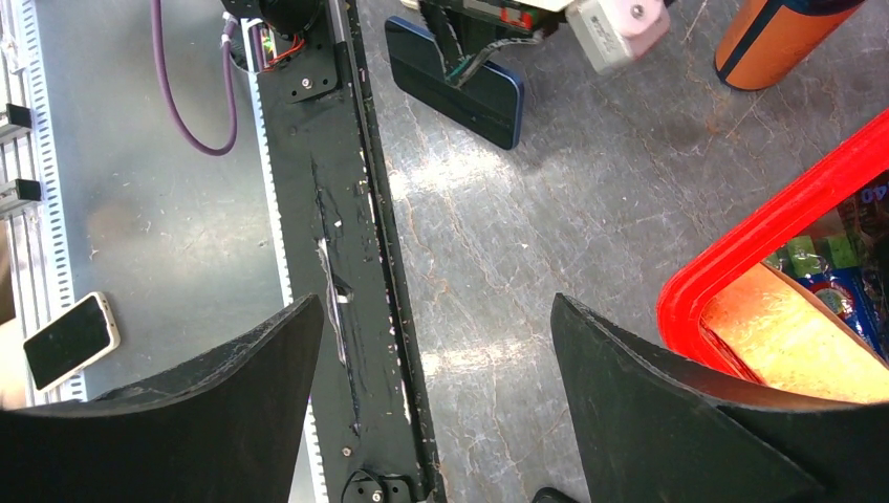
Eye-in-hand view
> I need to center on the red basket @ [853, 165]. Shift left or right?
The answer is right.
> How deep is the red basket @ [853, 165] relative to the fingertips, in the gripper's pointing direction?
3.4 cm along the approach axis.
